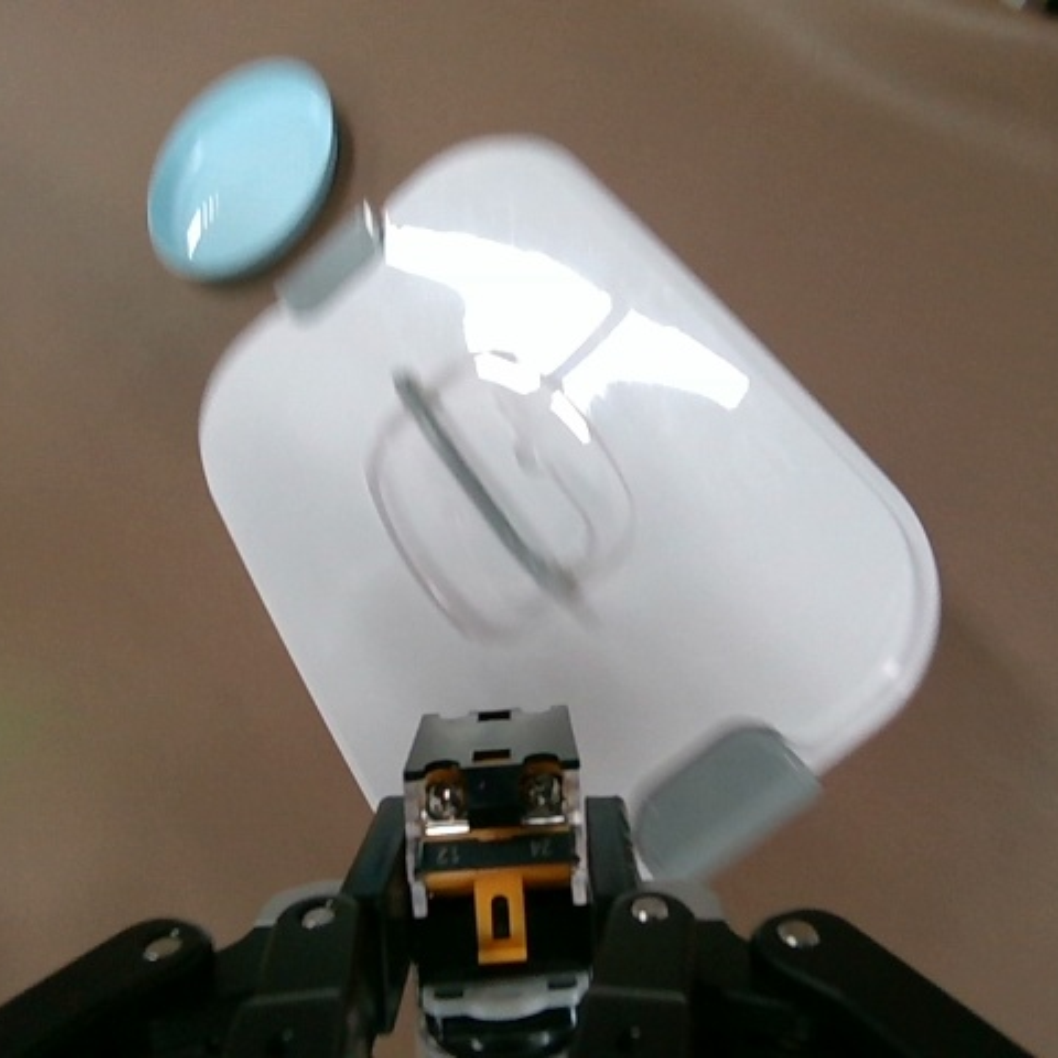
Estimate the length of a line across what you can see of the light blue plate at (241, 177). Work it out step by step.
True size ≈ 19.3 cm
Edges: (191, 276), (299, 61)
Apparent size = √((299 - 191)² + (276 - 61)²) = 241 px
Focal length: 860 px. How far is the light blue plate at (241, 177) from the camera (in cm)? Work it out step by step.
Distance = focal length · true size / apparent size = 860 · 19.3 / 241 = 68.9 cm
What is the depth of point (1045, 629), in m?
0.408
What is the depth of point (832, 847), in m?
0.419
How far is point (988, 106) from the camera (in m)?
0.479
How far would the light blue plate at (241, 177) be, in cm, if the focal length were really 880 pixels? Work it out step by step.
Distance = focal length · true size / apparent size = 880 · 19.3 / 241 = 70.5 cm
